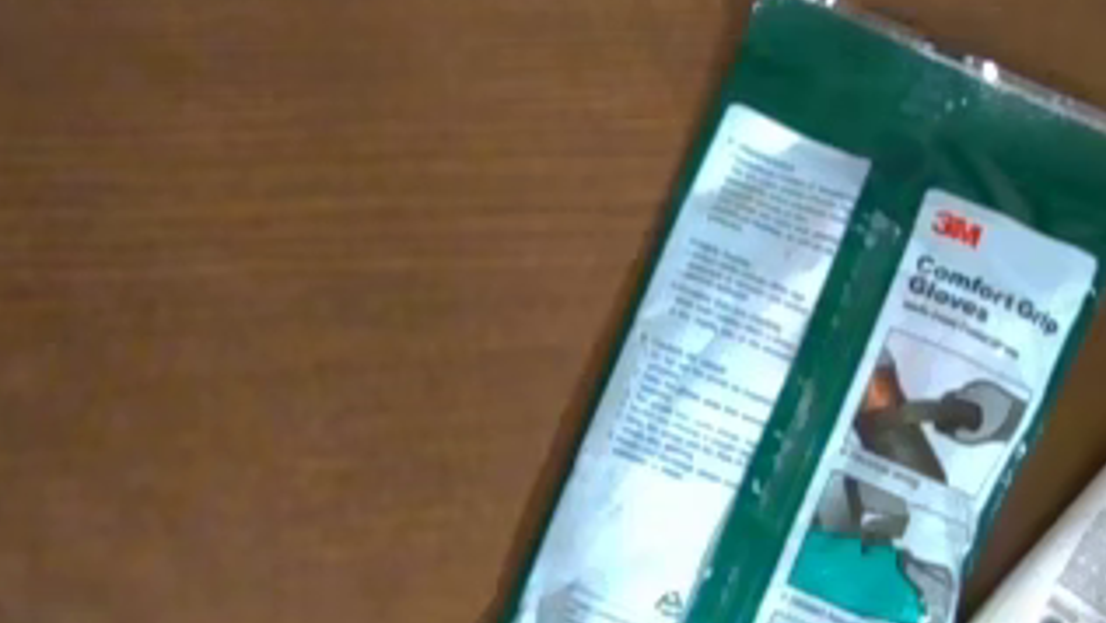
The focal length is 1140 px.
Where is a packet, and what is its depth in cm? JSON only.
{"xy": [904, 208], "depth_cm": 36.4}
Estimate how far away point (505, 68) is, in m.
0.366
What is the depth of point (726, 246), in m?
0.361
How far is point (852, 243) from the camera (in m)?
0.362
